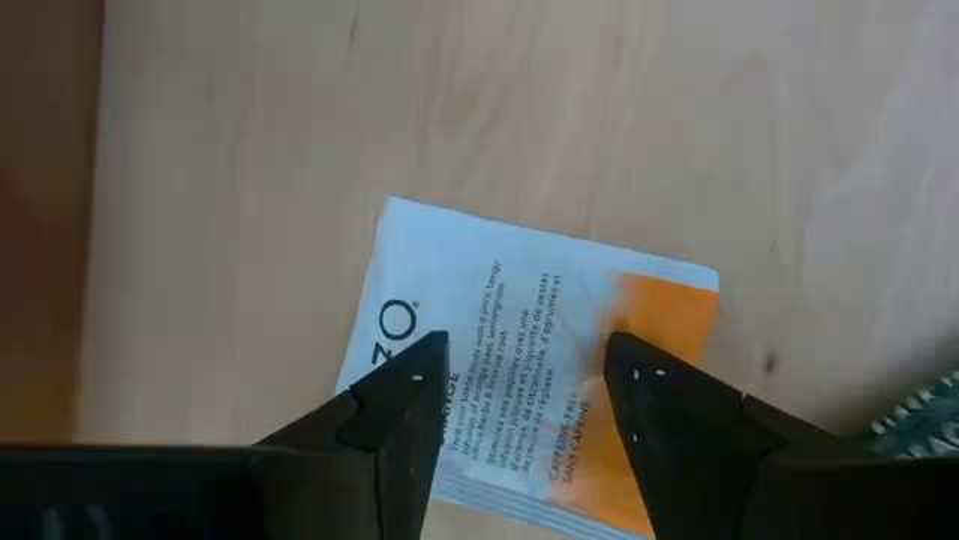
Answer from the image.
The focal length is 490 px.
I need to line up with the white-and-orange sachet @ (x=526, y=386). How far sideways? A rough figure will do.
Estimate: 1 mm left.
